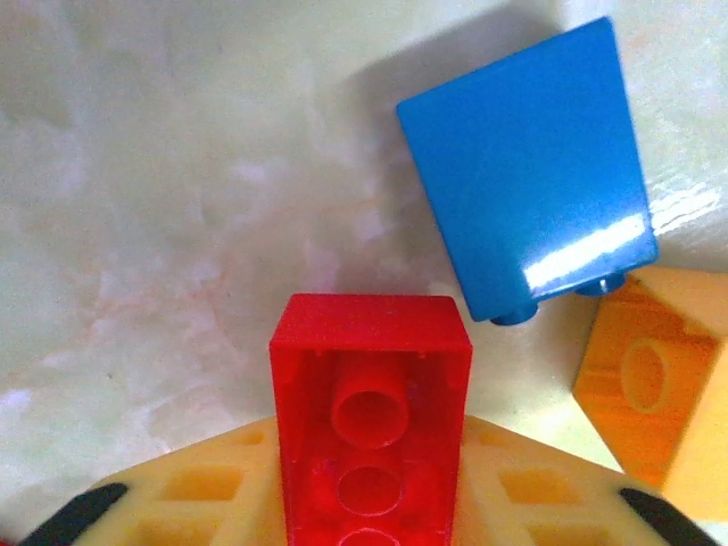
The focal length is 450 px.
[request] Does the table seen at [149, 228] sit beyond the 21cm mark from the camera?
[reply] no
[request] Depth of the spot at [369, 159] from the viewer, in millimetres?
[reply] 82mm
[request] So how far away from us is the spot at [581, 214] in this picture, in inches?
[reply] 2.7in
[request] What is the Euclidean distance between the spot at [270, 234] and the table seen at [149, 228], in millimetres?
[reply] 24mm
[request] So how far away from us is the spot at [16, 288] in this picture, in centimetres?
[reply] 9.4cm
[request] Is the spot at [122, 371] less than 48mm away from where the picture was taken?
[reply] no
